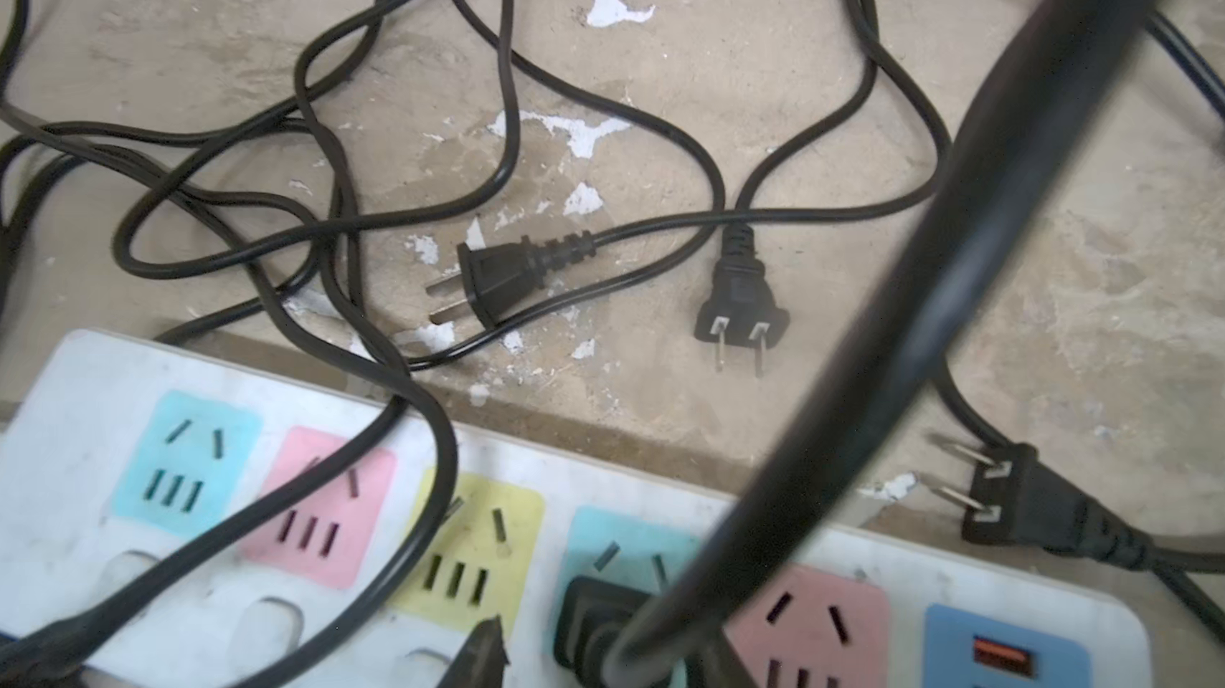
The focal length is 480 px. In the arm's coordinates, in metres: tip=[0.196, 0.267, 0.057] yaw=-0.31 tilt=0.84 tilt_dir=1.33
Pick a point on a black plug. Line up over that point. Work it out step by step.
Black plug: pixel (503, 272)
Going straight down, the gripper lands at: (596, 639)
Gap right in the image ≈ -0.031 m
Gap up in the image ≈ 0.098 m
Image right, in the arm's axes = (cos(yaw), sin(yaw)) = (cos(-0.31), sin(-0.31)) = (0.952, -0.305)
Image up, in the arm's axes = (-sin(yaw), cos(yaw)) = (0.305, 0.952)
Move = gap right · image right + gap up · image up = -0.031 · (0.952, -0.305) + 0.098 · (0.305, 0.952) = (0.000, 0.103) m
Target = tip + move = (0.196, 0.267) + (0.000, 0.103) = (0.196, 0.370) m
Length of the move = √(0.000² + 0.103²) = 0.103 m
Already lined up (within 0.02 m)? 0.103 ≥ 0.02, so no
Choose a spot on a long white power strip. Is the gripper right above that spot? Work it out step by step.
Long white power strip: pixel (953, 679)
Going straight down, the gripper lands at: (596, 639)
Gap right in the image ≈ 0.079 m
Gap up in the image ≈ -0.007 m
Image right, in the arm's axes = (cos(yaw), sin(yaw)) = (cos(-0.31), sin(-0.31)) = (0.952, -0.305)
Image up, in the arm's axes = (-sin(yaw), cos(yaw)) = (0.305, 0.952)
Move = gap right · image right + gap up · image up = 0.079 · (0.952, -0.305) + (-0.007) · (0.305, 0.952) = (0.073, -0.031) m
Target = tip + move = (0.196, 0.267) + (0.073, -0.031) = (0.269, 0.236) m
Length of the move = √(0.073² + (-0.031)²) = 0.079 m
Lined up (within 0.02 m)? 0.079 ≥ 0.02, so no
